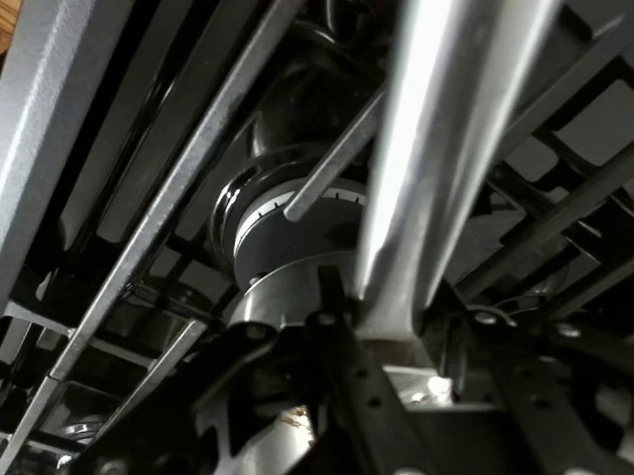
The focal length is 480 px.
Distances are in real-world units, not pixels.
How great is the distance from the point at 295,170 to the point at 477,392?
0.18 meters

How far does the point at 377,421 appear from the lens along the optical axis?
0.271ft

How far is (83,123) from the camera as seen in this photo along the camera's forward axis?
0.20m

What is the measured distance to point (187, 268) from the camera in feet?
1.31

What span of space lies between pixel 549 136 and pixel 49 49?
23.5 cm

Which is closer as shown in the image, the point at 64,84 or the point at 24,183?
the point at 64,84

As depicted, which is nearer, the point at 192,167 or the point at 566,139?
the point at 192,167

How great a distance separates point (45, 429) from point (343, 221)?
0.32m

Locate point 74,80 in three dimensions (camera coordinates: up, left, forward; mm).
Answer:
(62, 95, 187)

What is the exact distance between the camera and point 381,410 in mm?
87

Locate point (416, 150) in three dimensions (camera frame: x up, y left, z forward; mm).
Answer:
(20, -23, 113)

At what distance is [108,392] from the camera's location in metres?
0.41

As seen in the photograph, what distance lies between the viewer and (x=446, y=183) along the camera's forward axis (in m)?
0.12

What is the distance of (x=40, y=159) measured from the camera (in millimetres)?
208

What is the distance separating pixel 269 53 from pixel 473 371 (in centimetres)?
13.0

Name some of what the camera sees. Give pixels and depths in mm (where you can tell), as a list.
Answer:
- bright handle (447, 132): 108 mm
- pot wall (282, 293)

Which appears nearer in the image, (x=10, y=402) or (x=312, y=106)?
(x=312, y=106)

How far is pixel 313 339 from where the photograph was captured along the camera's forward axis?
11.8 centimetres
